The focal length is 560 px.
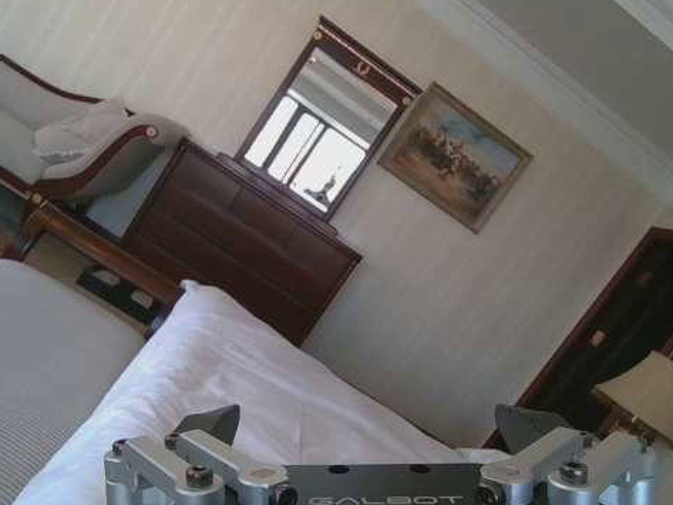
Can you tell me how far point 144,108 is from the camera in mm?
3418

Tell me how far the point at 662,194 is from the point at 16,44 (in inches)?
162.04

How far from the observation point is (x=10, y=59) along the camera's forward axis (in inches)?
130.73

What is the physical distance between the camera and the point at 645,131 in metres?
3.534

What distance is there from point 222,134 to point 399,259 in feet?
4.440

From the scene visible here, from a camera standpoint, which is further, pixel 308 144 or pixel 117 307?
pixel 308 144

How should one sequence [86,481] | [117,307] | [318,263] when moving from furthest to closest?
[318,263]
[117,307]
[86,481]

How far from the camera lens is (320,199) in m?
3.528

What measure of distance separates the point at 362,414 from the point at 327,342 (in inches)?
88.20

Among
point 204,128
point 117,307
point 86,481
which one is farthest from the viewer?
point 204,128

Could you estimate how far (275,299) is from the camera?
314.8 cm

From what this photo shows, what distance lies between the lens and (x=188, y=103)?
135.17 inches

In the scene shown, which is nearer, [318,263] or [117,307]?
[117,307]

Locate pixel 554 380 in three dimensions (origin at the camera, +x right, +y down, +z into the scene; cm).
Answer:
(146.0, 86.0, 369.9)

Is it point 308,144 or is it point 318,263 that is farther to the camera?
point 308,144

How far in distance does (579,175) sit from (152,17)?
2.811 metres

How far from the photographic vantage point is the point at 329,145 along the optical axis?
3487 millimetres

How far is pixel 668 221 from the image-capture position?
3.600 meters

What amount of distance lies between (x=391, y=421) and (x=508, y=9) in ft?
8.560

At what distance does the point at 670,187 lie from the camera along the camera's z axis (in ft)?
12.154

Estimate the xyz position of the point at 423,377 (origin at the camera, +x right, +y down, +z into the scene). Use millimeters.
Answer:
(591, 854, 3771)

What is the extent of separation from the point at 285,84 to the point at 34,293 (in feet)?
7.672

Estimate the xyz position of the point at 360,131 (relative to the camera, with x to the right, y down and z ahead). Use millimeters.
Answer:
(149, -737, 3490)
